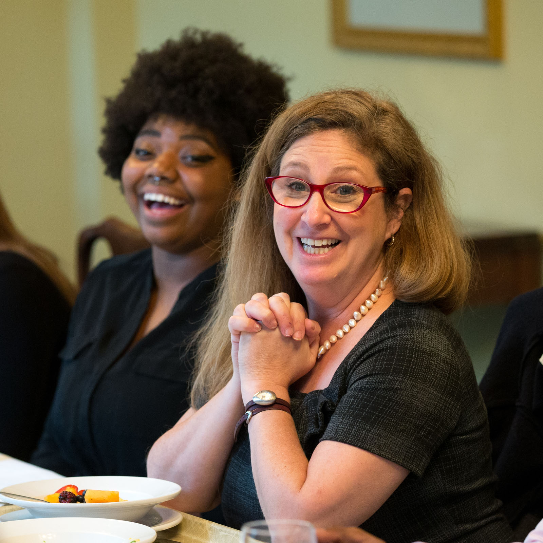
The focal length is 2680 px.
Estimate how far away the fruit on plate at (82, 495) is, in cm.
291.9
